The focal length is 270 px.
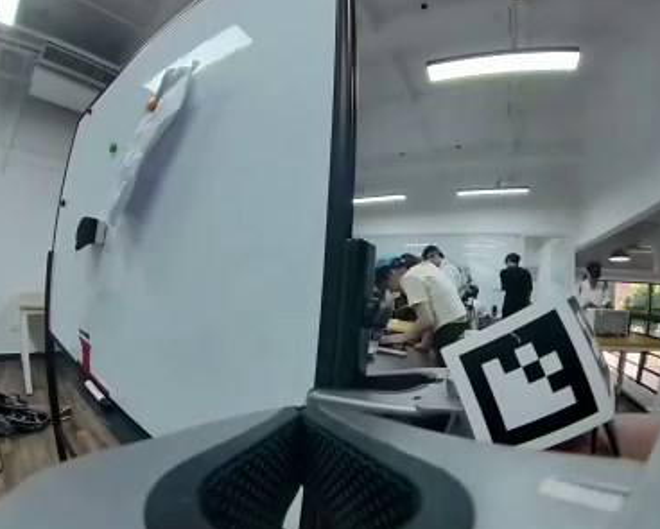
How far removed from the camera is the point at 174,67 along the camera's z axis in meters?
0.420

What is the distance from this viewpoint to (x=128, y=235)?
0.423 meters

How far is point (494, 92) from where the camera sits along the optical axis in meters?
2.990

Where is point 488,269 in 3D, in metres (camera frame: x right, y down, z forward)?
(2.979, 0.080, 4.765)

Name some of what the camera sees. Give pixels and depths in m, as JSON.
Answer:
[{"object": "whiteboard", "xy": [217, 219], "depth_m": 0.312}]

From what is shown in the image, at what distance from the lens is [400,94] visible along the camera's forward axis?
131.55 inches

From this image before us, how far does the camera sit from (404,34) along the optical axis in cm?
233.1

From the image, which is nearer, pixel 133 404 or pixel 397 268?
pixel 133 404

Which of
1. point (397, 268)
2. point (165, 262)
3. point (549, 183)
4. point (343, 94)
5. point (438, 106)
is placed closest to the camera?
point (343, 94)

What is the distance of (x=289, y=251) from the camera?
0.852 ft

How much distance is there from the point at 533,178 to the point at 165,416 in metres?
6.194

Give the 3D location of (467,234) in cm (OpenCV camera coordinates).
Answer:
(266.6, -60.3, 502.8)

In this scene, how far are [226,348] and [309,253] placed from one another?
151 mm

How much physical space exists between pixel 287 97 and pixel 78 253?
0.732m

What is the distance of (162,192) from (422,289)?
1.232m

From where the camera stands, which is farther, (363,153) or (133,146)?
(363,153)

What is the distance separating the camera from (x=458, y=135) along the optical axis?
4.164 metres

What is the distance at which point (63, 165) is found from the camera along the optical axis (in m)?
2.167
